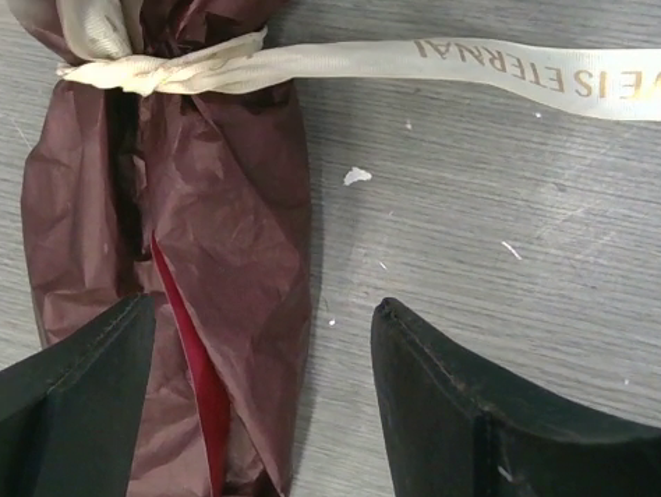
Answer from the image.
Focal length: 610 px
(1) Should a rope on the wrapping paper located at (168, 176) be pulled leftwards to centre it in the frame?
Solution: no
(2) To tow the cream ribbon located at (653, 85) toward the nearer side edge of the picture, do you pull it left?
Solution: no
